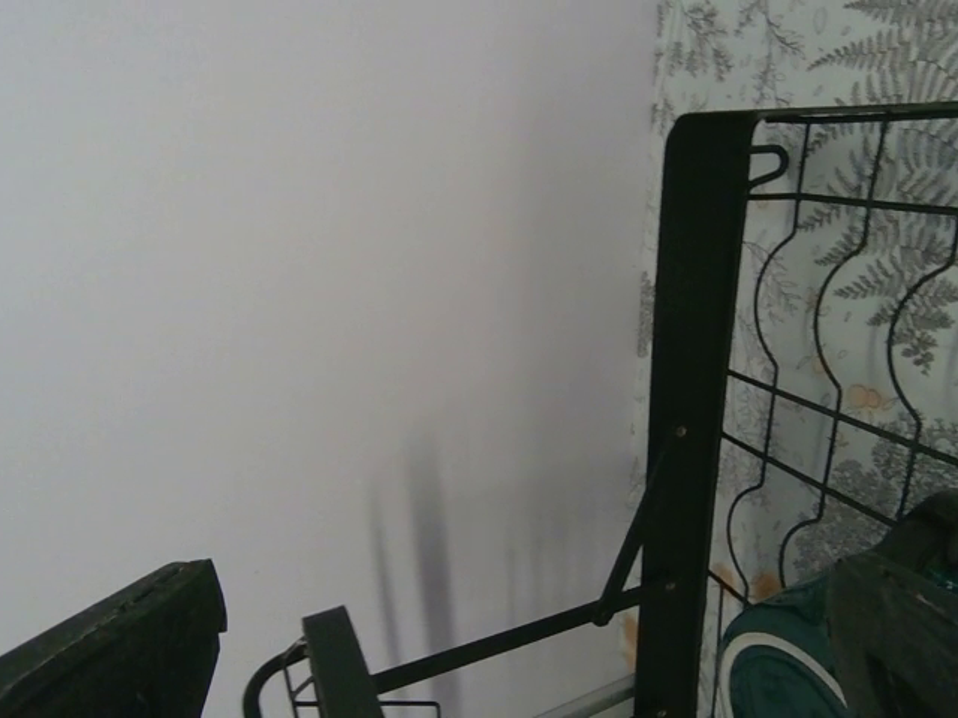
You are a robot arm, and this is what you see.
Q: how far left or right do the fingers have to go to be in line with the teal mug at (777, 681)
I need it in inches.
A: Right 3.5in.
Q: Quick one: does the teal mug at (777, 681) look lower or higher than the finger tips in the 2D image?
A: Lower.
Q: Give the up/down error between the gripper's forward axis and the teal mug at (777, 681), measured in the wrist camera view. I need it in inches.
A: Down 4.7in.
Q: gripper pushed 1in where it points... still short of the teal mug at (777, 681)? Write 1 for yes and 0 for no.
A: 1
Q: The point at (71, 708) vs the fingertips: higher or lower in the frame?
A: Lower.
